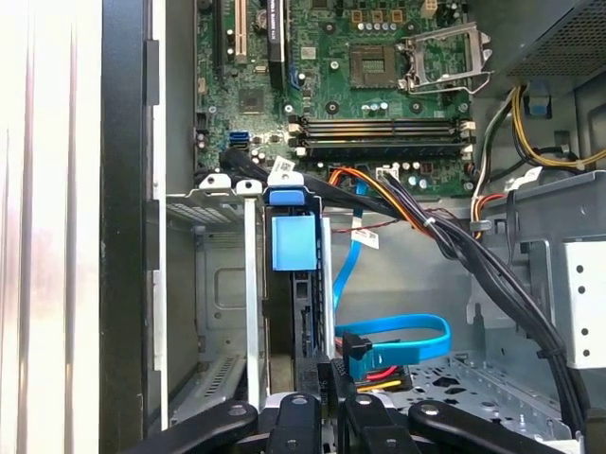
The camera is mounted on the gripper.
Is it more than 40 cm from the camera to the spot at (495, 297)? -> No.
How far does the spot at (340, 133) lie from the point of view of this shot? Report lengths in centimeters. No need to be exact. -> 32 cm.
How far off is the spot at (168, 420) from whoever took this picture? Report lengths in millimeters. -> 166 mm.
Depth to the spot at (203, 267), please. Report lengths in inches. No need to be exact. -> 13 in.
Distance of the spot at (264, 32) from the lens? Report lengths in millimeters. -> 330 mm.
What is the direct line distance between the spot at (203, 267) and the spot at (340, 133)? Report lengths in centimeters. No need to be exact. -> 17 cm.
